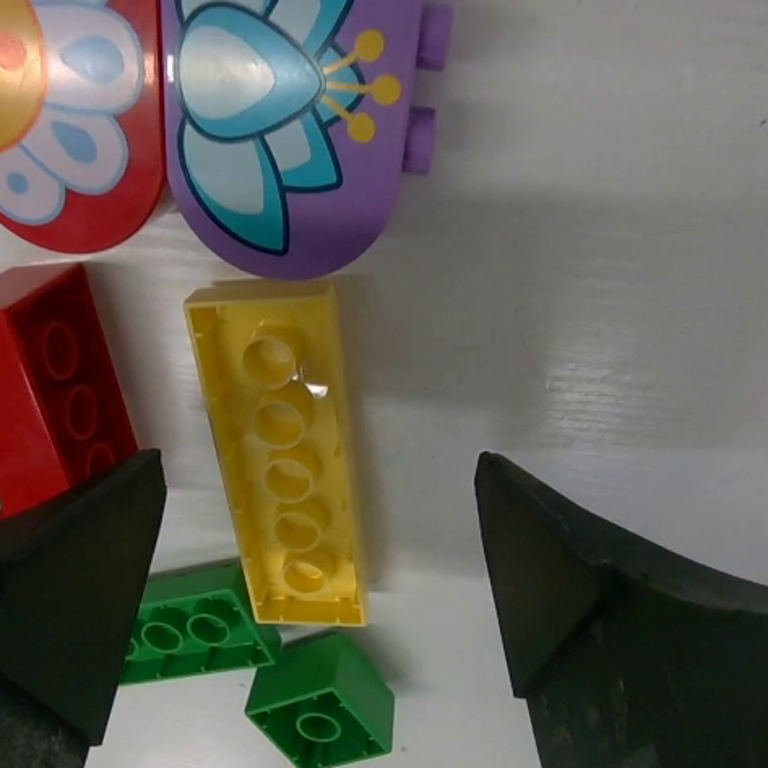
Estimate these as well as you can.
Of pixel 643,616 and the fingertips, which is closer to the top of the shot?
the fingertips
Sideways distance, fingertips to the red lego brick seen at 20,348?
left 0.058 m
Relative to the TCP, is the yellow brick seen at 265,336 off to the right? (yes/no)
no
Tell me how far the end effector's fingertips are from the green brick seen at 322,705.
roughly 0.078 m
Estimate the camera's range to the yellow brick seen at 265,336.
roughly 0.136 m
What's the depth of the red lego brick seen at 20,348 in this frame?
roughly 0.125 m
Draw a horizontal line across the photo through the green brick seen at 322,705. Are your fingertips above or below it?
above
